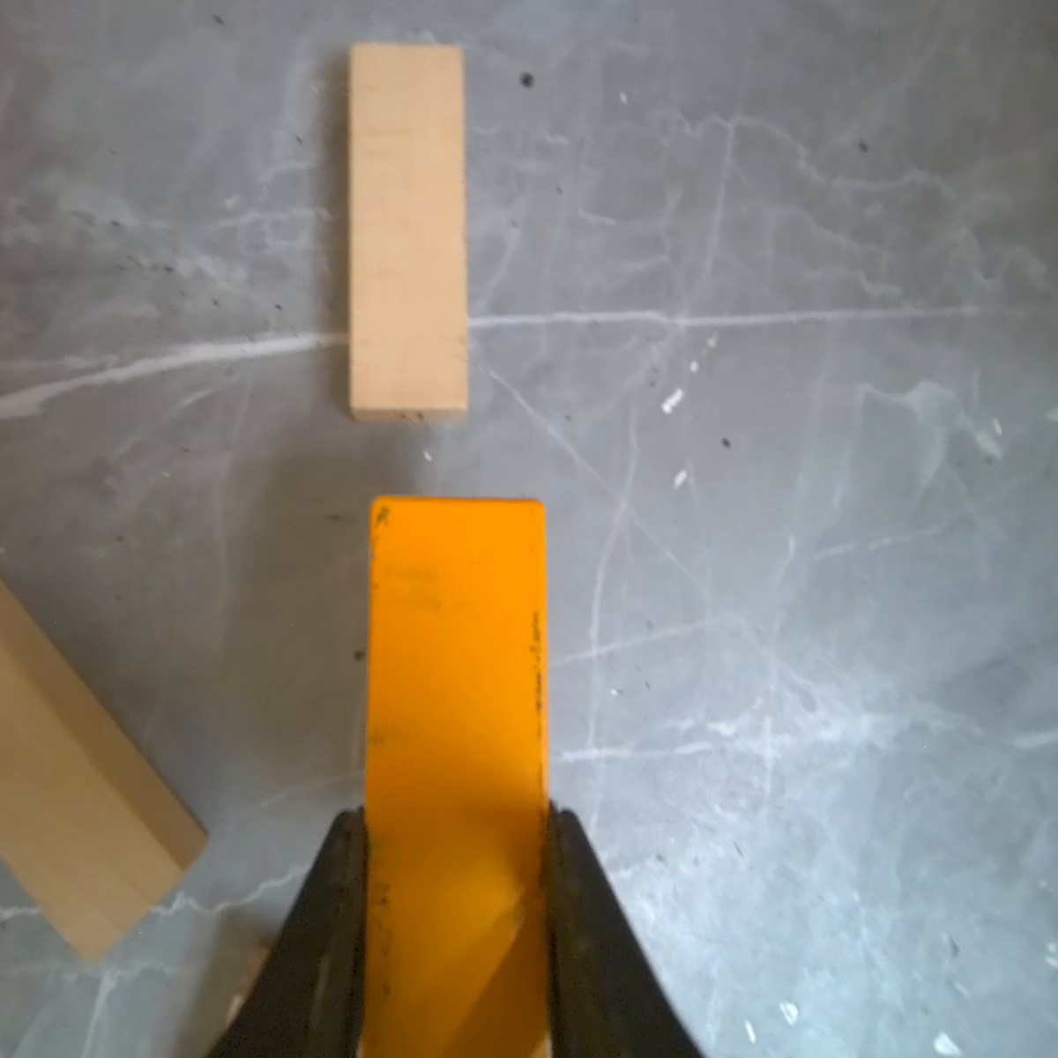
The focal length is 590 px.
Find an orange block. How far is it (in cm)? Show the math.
Position in the image: (458, 677)
Opposite edges: (365, 777), (547, 778)
Size in the image = sqrt((547 - 365)^2 + (778 - 777)^2) = 182 px
Actual size ≈ 2.6 cm
Distance = focal length * actual size / size in the image = 590 * 2.6 / 182 = 8.4 cm
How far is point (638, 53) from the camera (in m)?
0.14
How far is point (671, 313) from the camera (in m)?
0.14
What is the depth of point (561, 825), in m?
0.09
